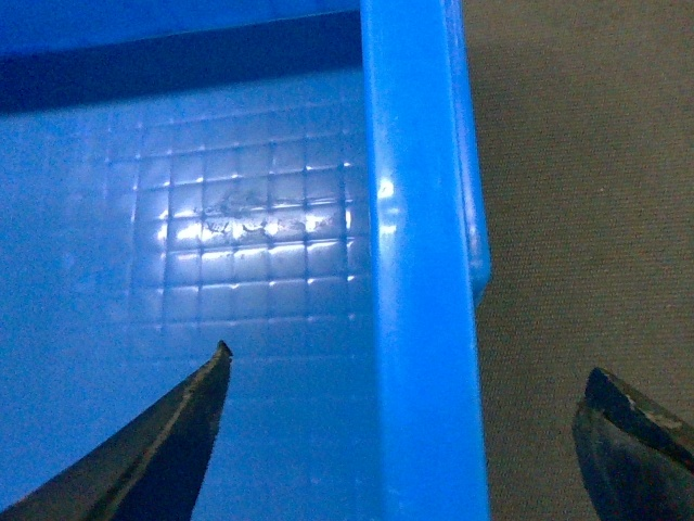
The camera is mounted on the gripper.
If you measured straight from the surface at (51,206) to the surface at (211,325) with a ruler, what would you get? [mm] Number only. 133
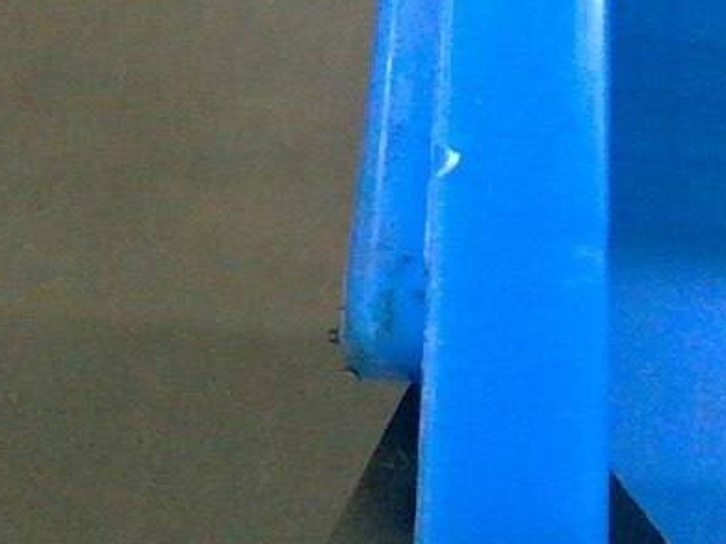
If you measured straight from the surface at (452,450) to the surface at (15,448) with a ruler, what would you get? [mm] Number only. 396
